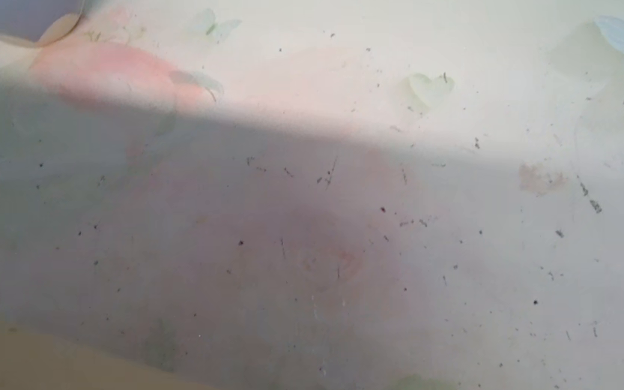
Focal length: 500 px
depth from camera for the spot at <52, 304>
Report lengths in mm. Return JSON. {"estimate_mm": 311}
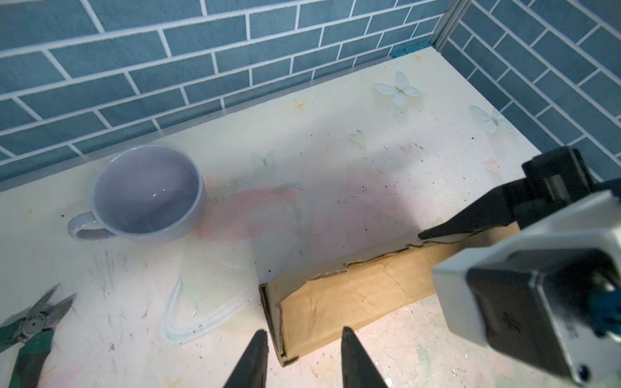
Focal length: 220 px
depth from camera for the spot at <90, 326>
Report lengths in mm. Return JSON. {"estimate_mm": 267}
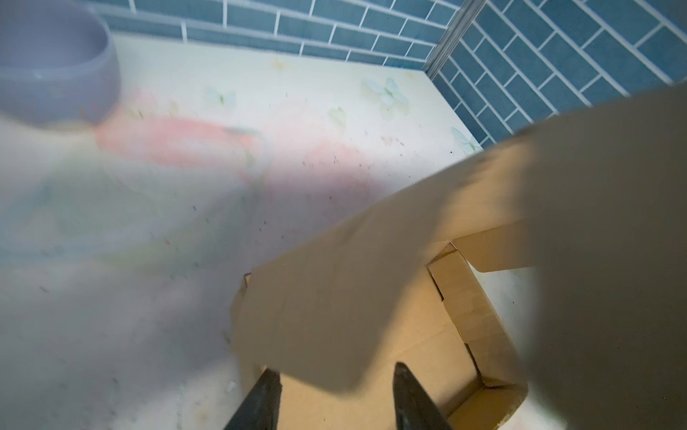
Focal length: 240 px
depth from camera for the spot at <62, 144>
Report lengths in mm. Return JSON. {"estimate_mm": 247}
